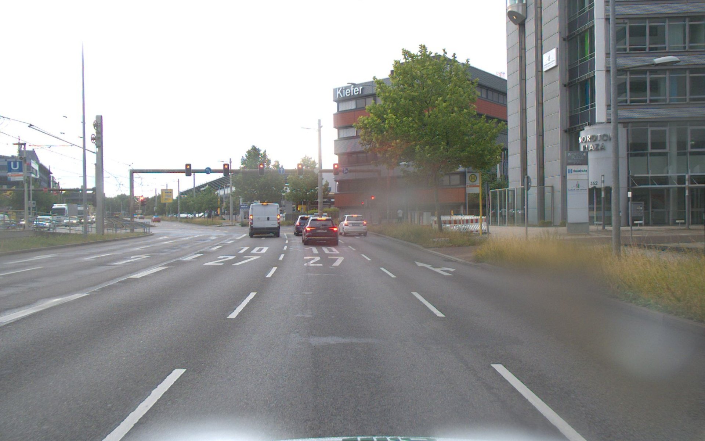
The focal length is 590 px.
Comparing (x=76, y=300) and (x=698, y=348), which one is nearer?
(x=698, y=348)

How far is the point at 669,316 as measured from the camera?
8975 millimetres

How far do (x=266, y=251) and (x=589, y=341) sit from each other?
19.1 metres

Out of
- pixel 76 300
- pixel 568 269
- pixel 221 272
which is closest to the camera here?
pixel 76 300

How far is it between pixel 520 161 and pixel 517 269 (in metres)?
37.5

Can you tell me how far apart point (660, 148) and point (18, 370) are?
43725 mm

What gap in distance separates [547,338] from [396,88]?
973 inches

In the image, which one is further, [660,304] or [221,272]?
[221,272]

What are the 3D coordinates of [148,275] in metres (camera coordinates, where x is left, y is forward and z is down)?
(5.31, 14.99, 1.41)

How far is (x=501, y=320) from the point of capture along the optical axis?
8.88m

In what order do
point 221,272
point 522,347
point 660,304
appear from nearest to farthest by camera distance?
point 522,347 → point 660,304 → point 221,272

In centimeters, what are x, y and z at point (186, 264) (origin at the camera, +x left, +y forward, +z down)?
(535, 1845, 141)

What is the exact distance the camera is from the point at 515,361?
21.0 feet

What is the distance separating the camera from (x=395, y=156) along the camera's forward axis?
32.8 metres

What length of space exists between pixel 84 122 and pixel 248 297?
25508 millimetres

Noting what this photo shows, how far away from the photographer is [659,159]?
4364 centimetres

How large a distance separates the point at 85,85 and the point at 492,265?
82.2 ft

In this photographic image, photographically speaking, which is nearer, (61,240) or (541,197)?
(61,240)

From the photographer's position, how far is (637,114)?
41.4 meters

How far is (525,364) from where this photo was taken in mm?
6313

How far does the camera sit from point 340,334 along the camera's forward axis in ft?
25.5

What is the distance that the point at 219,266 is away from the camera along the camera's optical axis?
18.0 meters

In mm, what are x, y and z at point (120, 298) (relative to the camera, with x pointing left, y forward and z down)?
(4333, 10833, 1417)
